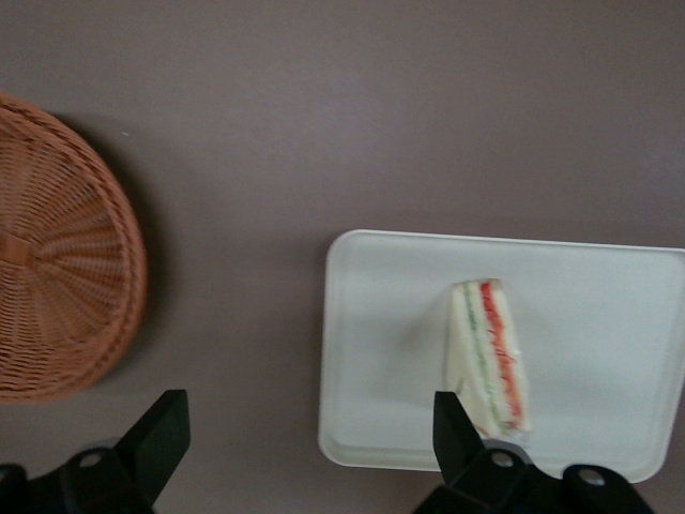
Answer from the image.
the basket near column 60, row 252 camera depth (inches) ... 16
the spot at pixel column 503, row 35 z distance from camera (inches) ... 15
the sandwich near column 488, row 359 distance from the basket near column 60, row 252 (inches) ... 17
Euclidean the spot at pixel column 483, row 282–the spot at pixel column 379, row 267 (inches) ... 4
the sandwich near column 488, row 359 or the spot at pixel column 15, row 322 in front ... sandwich near column 488, row 359
camera range to the spot at pixel column 556, row 277 (inches) ... 16
larger camera distance the spot at pixel column 457, row 109 or the spot at pixel column 423, row 436 ... spot at pixel column 423, row 436
the spot at pixel column 379, row 267 depth value (inches) ... 17
